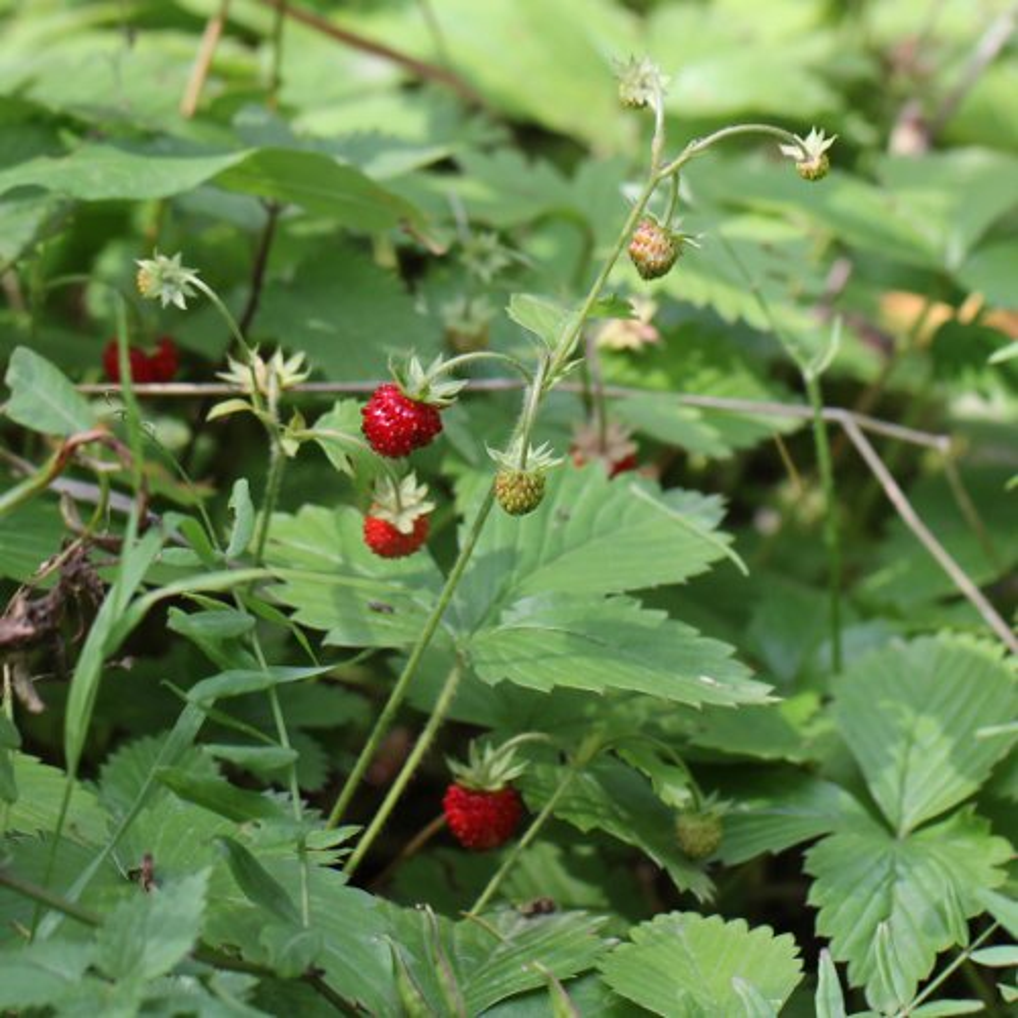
### Would you say the strawberry calyx seen at x=400, y=501 is behind the thin branch seen at x=609, y=391, depth-wise, from the camera's view?
no

### Would you say the point at x=396, y=338 is behind the red strawberry fruit seen at x=483, y=799, depth-wise, from the camera's view?
yes

### Would you say the point at x=874, y=271 is behind the thin green stem seen at x=412, y=662, depth-wise, from the camera's view?
yes

### distance from camera to the broad green leaf seen at x=609, y=652 in cm? Just the number.
35.4

### The point at x=876, y=679 is how far from the camera in cm? Just the number.
40.6

### How far is the point at x=343, y=601 from where the picture was taken in cm? Just the number.
36.4

### In three-dimensional space, how far apart are the thin green stem seen at x=412, y=662 and the strawberry calyx seen at x=400, y=501 in cm? Just the number.
2.4

